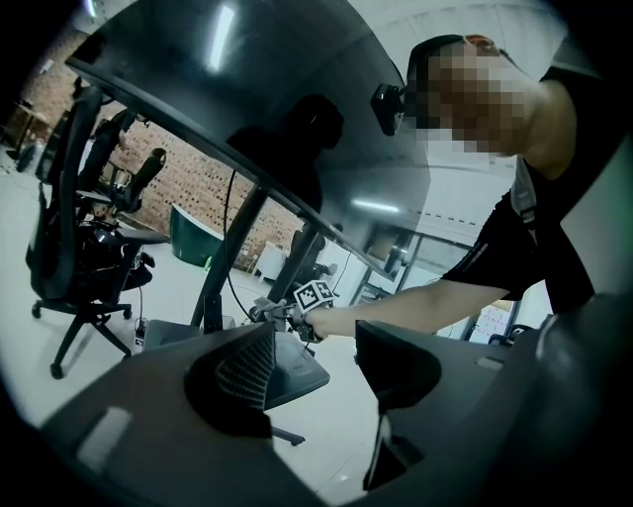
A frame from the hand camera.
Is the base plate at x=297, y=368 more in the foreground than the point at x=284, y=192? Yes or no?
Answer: No.
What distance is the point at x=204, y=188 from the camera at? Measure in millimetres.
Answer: Roughly 2118 millimetres.
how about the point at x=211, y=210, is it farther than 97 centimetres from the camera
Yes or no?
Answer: Yes.
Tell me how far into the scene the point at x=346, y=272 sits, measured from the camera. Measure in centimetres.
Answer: Roughly 369.8 centimetres.
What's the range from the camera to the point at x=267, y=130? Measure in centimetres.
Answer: Roughly 18.8 centimetres.
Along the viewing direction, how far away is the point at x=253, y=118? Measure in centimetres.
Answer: Roughly 16.9 centimetres.
